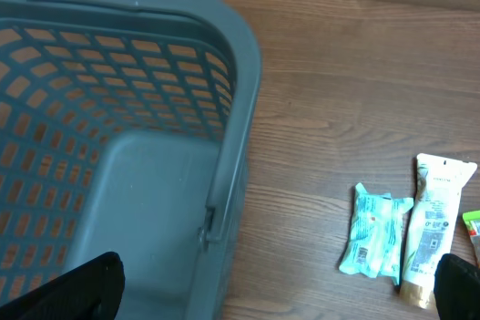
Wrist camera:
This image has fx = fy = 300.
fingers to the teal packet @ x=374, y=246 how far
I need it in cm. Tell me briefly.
The gap is 34.4 cm.
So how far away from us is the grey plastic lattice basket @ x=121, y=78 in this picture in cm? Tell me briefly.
Depth: 32.1 cm.
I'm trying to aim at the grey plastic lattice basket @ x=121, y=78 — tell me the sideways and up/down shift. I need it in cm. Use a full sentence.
Move 16.8 cm left and 1.5 cm up to align with the grey plastic lattice basket @ x=121, y=78.
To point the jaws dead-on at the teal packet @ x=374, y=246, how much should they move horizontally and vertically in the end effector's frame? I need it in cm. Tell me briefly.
Shift 13.5 cm right and 20.4 cm down.
